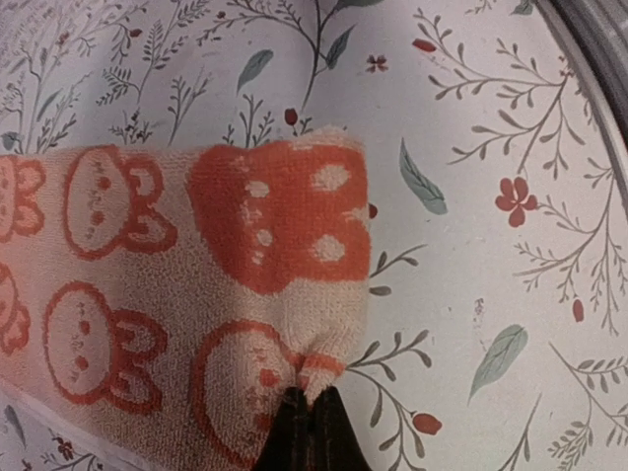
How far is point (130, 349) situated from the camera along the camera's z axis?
4.11 inches

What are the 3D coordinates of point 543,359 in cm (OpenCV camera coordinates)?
(8.2, 4.5, 9.6)

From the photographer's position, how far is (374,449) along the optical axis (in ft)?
0.322

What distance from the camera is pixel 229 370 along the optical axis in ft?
0.328

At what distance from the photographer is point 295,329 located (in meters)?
0.098

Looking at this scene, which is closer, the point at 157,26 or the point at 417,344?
the point at 417,344

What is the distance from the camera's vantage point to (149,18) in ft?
0.539

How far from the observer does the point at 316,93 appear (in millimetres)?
131

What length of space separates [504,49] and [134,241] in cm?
18.1

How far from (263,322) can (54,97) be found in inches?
8.07

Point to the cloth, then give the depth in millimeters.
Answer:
[195, 265], 109 millimeters

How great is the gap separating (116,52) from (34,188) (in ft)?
0.324

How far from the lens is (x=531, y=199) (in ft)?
0.358

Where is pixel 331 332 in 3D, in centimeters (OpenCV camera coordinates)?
(0.5, 2.8, 9.5)

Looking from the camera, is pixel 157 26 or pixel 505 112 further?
pixel 157 26

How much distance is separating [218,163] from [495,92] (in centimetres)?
11.7

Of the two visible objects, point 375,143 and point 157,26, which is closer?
point 375,143

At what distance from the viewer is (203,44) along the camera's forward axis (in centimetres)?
14.9
